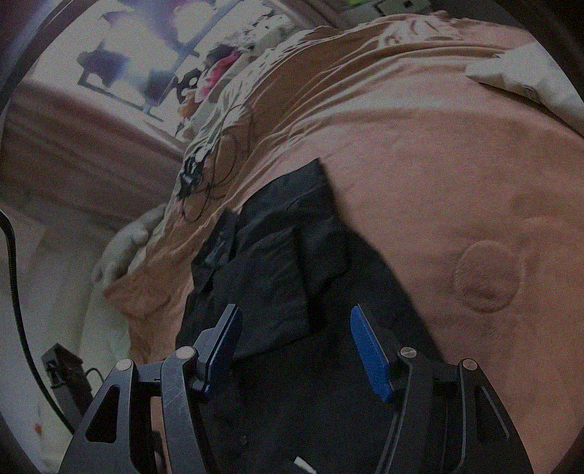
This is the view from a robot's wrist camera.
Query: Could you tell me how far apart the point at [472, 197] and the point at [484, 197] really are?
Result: 1.2 cm
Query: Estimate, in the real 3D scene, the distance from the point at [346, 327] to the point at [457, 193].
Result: 15.0 cm
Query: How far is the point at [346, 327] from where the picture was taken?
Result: 17.8 cm
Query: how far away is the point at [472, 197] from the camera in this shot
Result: 13.7 cm
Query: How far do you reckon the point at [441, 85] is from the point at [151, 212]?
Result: 142.8 cm
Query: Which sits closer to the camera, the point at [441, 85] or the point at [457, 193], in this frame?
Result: the point at [457, 193]
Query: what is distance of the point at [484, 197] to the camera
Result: 12.8 cm
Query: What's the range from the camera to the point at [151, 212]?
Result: 114.6 cm
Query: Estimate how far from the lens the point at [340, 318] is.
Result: 18.6 cm
